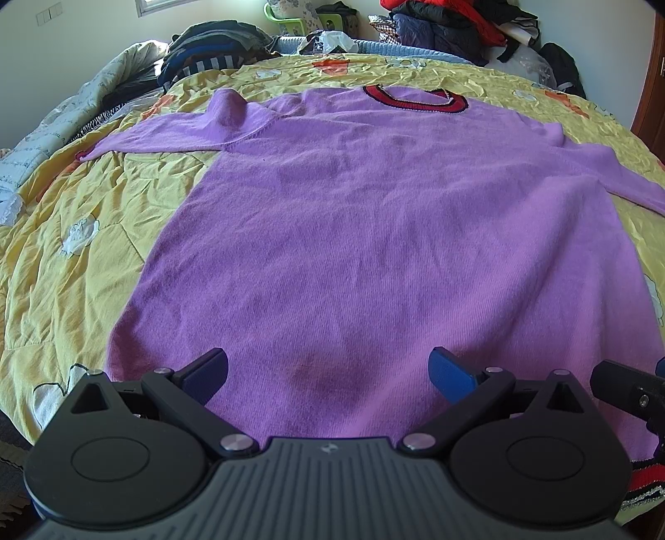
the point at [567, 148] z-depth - 0.330m
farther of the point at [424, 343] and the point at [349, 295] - The point at [349, 295]
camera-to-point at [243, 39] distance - 0.605m
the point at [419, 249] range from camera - 0.219m
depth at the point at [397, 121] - 0.355m
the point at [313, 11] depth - 1.645m
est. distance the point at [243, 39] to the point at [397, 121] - 0.570m
